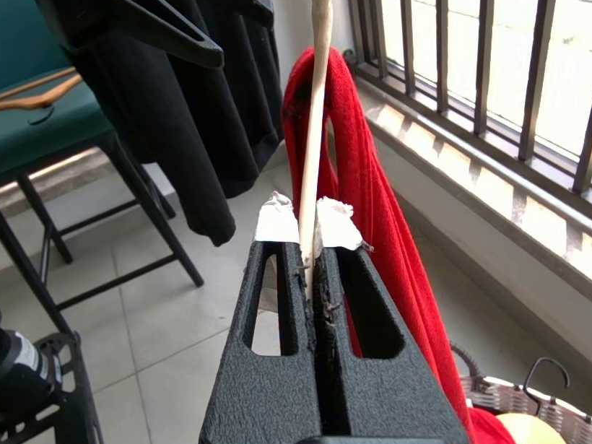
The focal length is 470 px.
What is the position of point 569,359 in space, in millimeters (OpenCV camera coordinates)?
(541, 273, 959)

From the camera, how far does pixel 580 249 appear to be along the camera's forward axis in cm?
84.4

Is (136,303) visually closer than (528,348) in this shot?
No

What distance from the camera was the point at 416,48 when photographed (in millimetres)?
1211

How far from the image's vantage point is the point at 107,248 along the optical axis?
161.4 cm

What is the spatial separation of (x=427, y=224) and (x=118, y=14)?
1140 millimetres

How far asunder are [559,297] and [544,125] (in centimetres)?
33.0

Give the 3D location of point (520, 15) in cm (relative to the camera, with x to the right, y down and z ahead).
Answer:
(40.3, -37.3, 87.7)

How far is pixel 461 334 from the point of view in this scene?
1.09 m

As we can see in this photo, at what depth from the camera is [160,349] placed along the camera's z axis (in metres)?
1.24

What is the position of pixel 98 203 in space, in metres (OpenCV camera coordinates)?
(-0.683, -0.065, 1.577)

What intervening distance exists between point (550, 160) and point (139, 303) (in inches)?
43.99

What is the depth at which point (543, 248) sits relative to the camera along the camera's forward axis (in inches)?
34.47

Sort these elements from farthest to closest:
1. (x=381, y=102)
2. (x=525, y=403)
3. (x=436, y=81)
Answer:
1. (x=381, y=102)
2. (x=436, y=81)
3. (x=525, y=403)

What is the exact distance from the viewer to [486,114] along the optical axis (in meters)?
1.04

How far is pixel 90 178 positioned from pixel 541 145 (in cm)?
127.8

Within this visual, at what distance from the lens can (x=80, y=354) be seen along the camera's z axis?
642 millimetres

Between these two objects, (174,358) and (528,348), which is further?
(174,358)

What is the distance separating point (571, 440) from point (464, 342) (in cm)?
47.8

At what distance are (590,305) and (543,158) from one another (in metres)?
0.29

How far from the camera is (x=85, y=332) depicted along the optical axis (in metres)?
1.34

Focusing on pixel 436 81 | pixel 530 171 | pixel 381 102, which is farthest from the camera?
pixel 381 102
